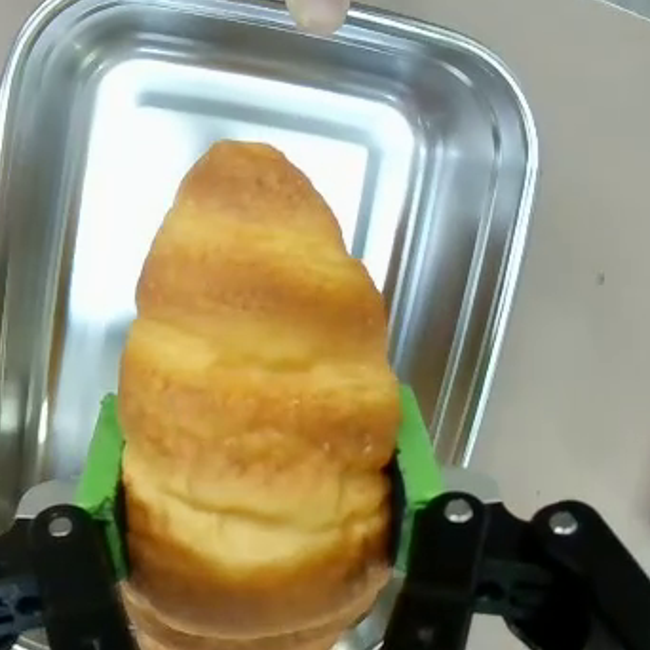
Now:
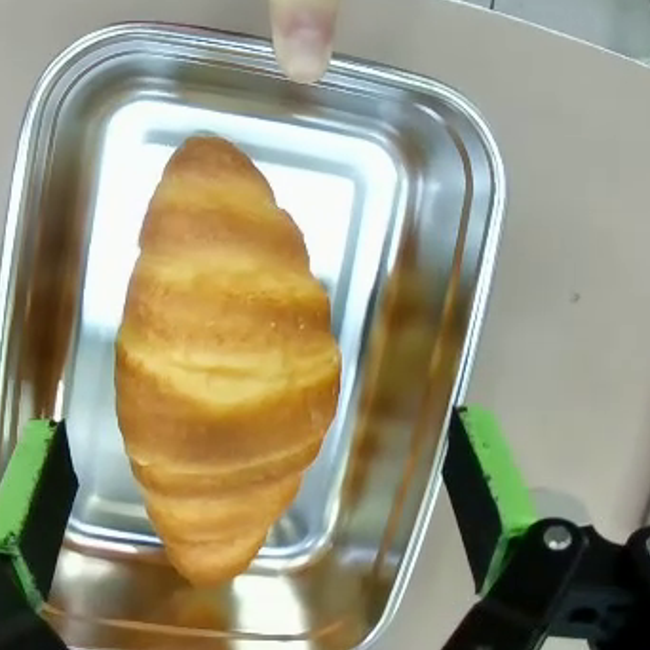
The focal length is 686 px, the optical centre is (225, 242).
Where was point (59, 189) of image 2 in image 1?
[43, 157]
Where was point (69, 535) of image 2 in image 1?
hidden
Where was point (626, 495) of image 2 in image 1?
[646, 484]
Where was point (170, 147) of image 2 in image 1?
[166, 110]
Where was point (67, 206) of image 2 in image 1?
[53, 175]
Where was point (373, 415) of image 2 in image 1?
hidden
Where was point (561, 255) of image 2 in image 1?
[585, 230]
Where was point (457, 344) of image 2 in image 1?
[482, 328]
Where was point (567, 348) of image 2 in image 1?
[589, 329]
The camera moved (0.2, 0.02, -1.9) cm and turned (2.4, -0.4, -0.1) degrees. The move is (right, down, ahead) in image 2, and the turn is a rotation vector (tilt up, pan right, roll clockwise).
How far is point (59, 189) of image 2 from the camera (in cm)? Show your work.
In image 1: (43, 157)
Lens distortion: small
Corrected for the turn = (43, 157) rotated by (-2.4, 0.4, 0.1) degrees = (49, 186)
Disparity in x = 49 - 59 = -10 px
Pixels from centre = 49 - 225 = -176 px
Depth = (focal length · move right - pixels from centre · move ahead) / disparity = (686 · 0.2 - (-176) · (-1.9)) / (-10) = (137.2 - 334.4) / (-10) = -197.2 / (-10) = 19.7 cm
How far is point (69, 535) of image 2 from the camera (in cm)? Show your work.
In image 1: hidden, so can't triangulate
Estimated depth ≈ 22.9 cm
